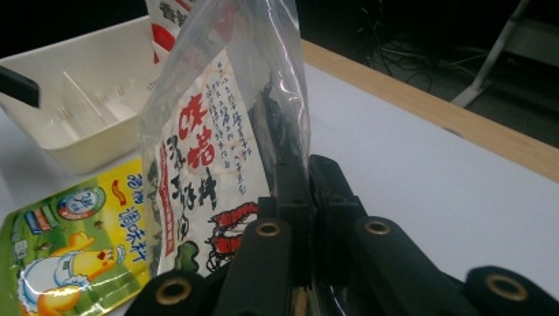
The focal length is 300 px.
What's the camera depth reading for point 356,15, in mm?
Answer:
1583mm
Find the depth of point 66,149. I need it in mm.
Answer:
297mm
Which object lies further away from the lens, point 330,14 or point 302,231?
Answer:
point 330,14
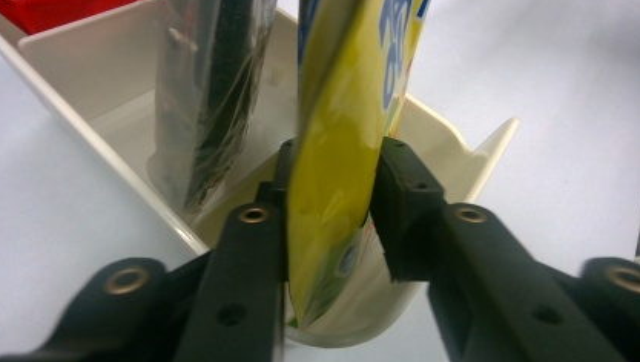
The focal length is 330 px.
What's the camera depth reading for point 32,290, in mm?
Answer:
154mm
Find the depth of the tray near 94,71. I need it in mm.
Answer:
183mm
Which object lies further away from the lens, point 71,98 or point 475,115?
Answer:
point 475,115
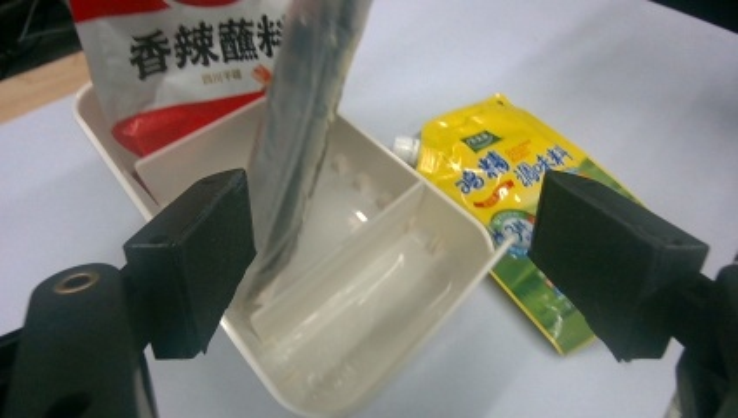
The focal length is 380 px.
What's the camera depth reading for the tray near 453,262, in mm?
Answer:
250mm
Find the depth of point 477,363. I need it in mm.
Answer:
230mm
Which object lies further away from the lens, point 14,265 or point 397,77?
Answer:
point 397,77
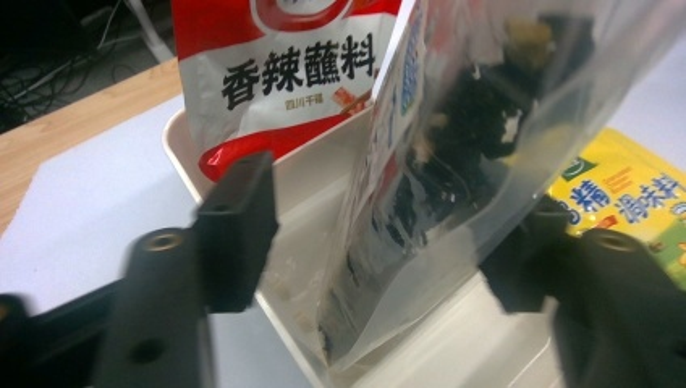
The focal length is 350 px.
What's the camera depth reading for the red seasoning packet near 283,73, in mm?
Answer:
202mm
Find the depth of point 70,23. I need it in mm.
Answer:
1342mm
Which object lies further away from the lens, point 235,291 or point 67,20?
Answer:
point 67,20
